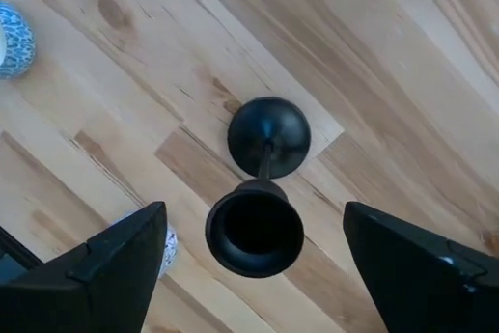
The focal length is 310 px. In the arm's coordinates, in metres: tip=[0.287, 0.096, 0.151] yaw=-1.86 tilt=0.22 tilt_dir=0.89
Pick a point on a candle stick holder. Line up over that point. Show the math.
Candle stick holder: pixel (255, 225)
Spot straight below the gripper: (262, 214)
Offset right in the image ~ -0.002 m
Offset up in the image ~ -0.004 m
Image right, in the arm's axes = (cos(yaw), sin(yaw)) = (cos(-1.86), sin(-1.86)) = (-0.285, -0.958)
Image up, in the arm's axes = (-sin(yaw), cos(yaw)) = (0.958, -0.285)
Move = offset right * image right + offset up * image up = -0.002 * (-0.285, -0.958) + (-0.004) * (0.958, -0.285) = (-0.003, 0.003) m
Goal = tip + move = (0.287, 0.096) + (-0.003, 0.003) = (0.284, 0.099) m
Distance to move = sqrt((-0.003)**2 + 0.003**2) = 0.004 m
Already lined up (within 0.02 m)? 0.004 < 0.02, so yes
